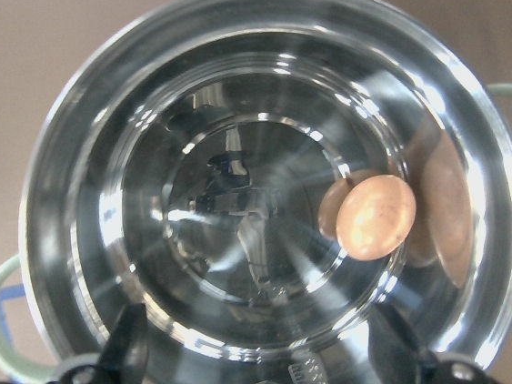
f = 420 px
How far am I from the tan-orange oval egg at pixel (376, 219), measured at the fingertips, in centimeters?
14.0
